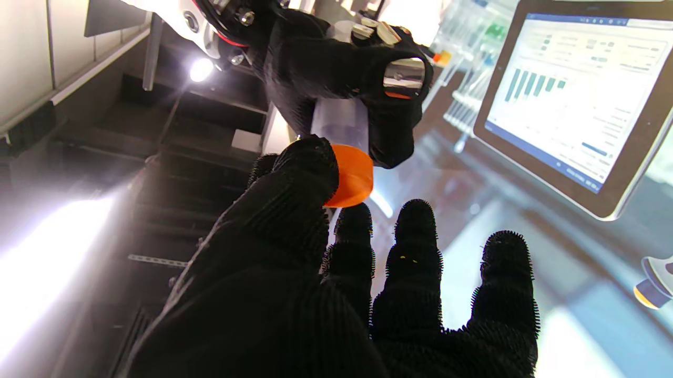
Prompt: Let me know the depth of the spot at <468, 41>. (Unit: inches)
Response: 34.7 inches

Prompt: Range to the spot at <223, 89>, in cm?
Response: 492.3 centimetres

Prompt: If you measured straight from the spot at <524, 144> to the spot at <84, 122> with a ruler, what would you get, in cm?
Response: 471.5 centimetres

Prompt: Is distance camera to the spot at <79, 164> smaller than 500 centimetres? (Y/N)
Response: Y

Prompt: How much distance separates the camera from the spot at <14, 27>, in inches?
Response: 92.8 inches

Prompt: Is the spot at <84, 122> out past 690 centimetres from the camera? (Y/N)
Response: N

